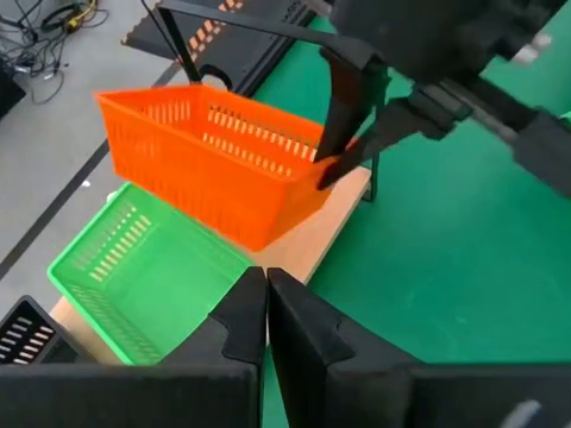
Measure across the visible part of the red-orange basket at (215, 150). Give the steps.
Physical size ≈ 15.3 cm
Opposite edges: (104, 122), (324, 200)
Size in pixels = √((324 - 104)² + (200 - 122)²) = 233 px
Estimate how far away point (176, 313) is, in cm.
33.6
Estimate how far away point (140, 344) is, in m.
0.313
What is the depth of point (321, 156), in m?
0.228
